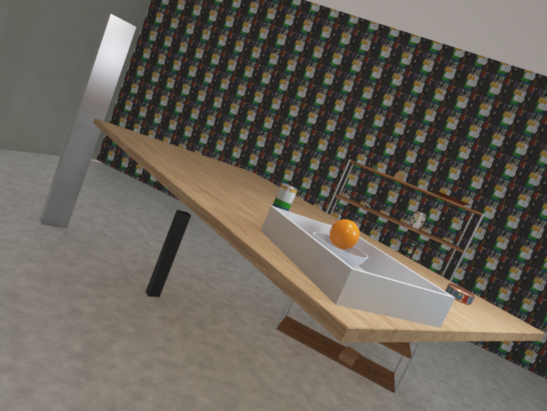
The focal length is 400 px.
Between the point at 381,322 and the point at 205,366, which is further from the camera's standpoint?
the point at 205,366

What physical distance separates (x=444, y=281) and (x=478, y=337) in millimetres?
555

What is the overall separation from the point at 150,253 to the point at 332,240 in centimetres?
197.6

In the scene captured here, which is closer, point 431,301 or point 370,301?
point 370,301

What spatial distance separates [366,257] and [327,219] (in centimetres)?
87.6

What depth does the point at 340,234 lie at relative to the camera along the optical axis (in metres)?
1.07

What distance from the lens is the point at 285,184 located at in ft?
3.94

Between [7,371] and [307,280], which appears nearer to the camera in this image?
[307,280]

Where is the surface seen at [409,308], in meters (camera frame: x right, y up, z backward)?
(0.282, -0.213, -0.835)

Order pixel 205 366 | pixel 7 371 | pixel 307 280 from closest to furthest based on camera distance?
1. pixel 307 280
2. pixel 7 371
3. pixel 205 366

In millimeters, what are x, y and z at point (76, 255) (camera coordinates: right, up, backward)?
(-1120, -286, -2297)

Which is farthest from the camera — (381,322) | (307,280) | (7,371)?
(7,371)

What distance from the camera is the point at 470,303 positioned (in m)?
1.28

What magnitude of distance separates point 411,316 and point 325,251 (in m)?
0.23

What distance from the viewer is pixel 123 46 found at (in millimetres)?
2421

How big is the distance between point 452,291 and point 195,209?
0.84 m

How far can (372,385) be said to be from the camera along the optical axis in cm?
222.5

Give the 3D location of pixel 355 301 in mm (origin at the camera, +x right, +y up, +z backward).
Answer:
(156, -184, -771)

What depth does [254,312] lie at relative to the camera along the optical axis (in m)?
2.52

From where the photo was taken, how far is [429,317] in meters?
0.87

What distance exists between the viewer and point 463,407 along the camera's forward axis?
2.42 metres

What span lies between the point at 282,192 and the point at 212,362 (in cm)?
102.1

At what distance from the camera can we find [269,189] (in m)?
2.18
